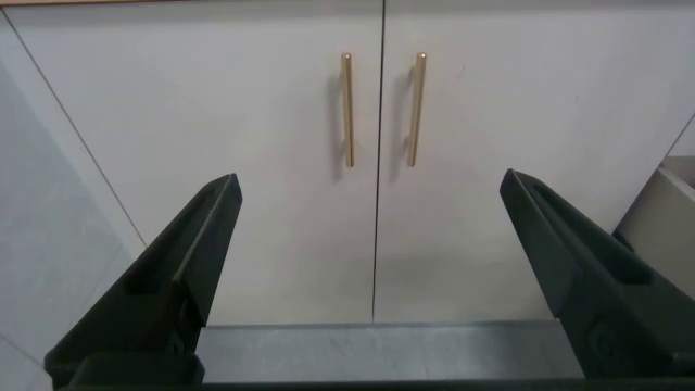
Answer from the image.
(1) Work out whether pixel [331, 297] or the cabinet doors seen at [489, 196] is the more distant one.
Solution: pixel [331, 297]
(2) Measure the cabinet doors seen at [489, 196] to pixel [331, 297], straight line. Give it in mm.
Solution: 411 millimeters
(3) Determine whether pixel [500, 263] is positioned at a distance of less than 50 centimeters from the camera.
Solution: no
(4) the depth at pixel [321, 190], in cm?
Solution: 58.3 centimeters
